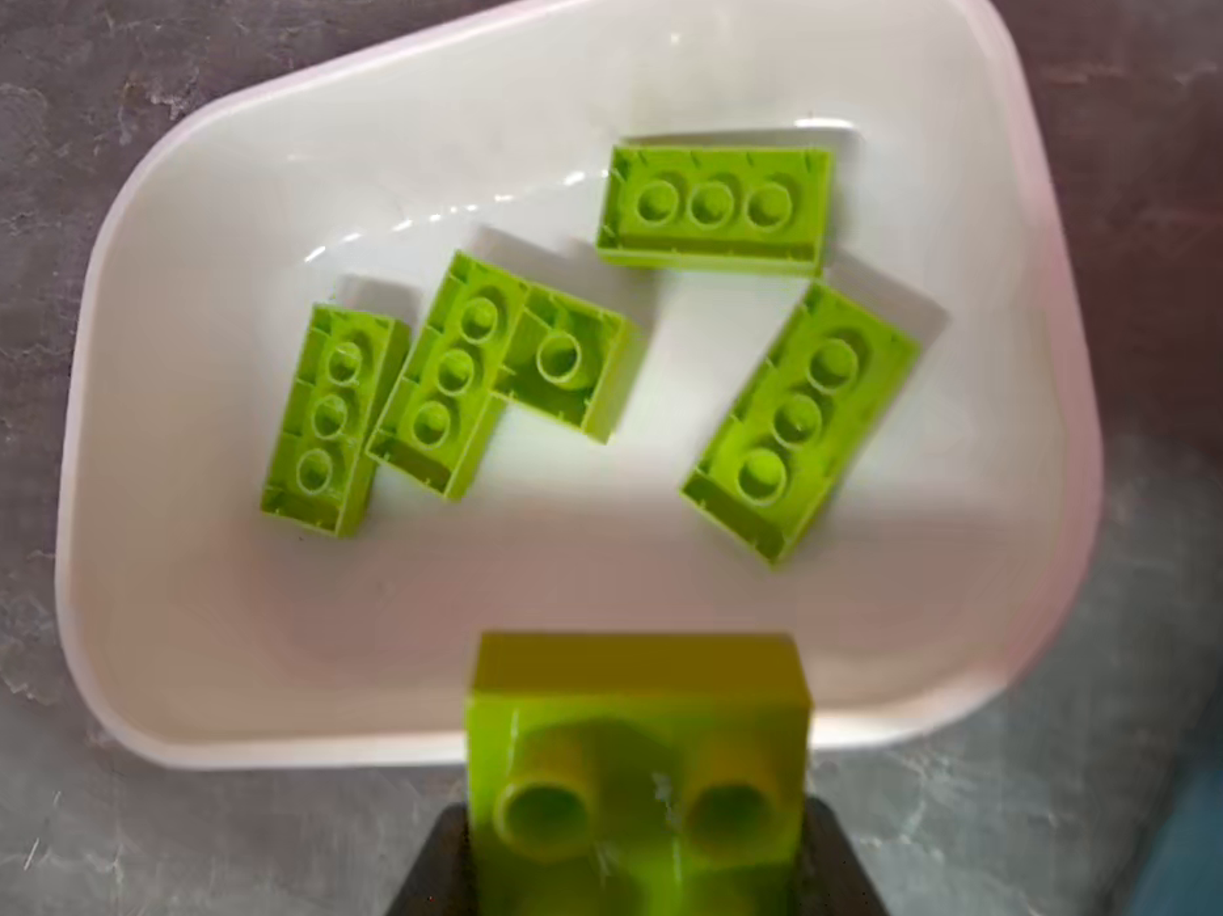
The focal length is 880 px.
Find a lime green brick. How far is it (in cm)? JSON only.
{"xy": [633, 739], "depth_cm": 7.4}
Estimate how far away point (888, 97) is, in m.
0.23
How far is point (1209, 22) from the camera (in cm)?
22.6
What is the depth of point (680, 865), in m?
0.08
